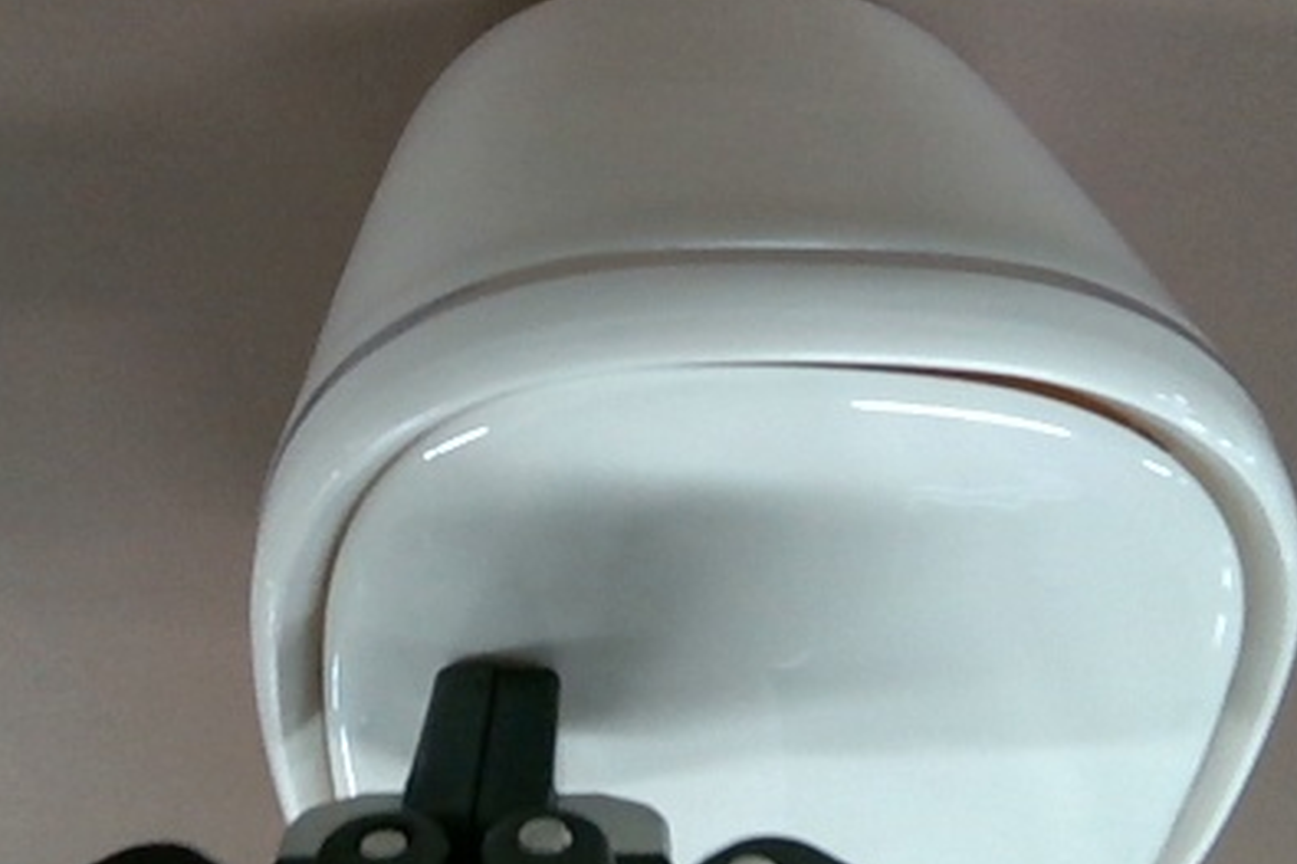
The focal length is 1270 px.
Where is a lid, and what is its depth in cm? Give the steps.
Pixel: (911, 622)
Endpoints: (354, 510), (1219, 720)
Span in the image = √((1219 − 354)² + (720 − 510)²) = 890 px
True span ≈ 11.1 cm
Depth = focal length × true span ÷ span in the image = 1270 × 11.1 ÷ 890 = 15.8 cm
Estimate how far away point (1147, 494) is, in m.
0.140
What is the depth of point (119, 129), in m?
0.267
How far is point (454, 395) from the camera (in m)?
0.137
